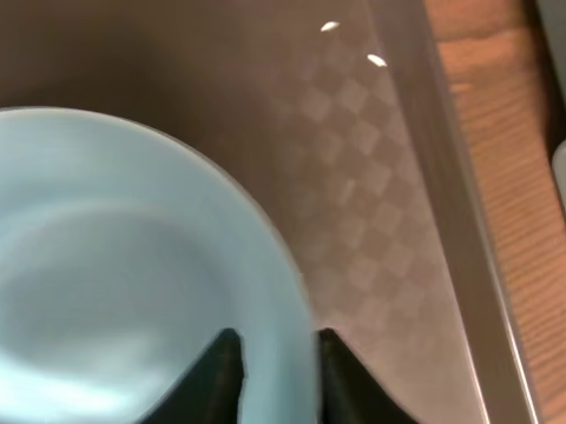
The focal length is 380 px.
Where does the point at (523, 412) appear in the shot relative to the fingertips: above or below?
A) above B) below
B
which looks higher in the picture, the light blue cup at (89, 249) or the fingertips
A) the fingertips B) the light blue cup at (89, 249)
B
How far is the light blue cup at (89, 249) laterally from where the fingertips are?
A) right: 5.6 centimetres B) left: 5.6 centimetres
B
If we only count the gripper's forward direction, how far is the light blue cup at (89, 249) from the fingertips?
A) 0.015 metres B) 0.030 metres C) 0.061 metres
B
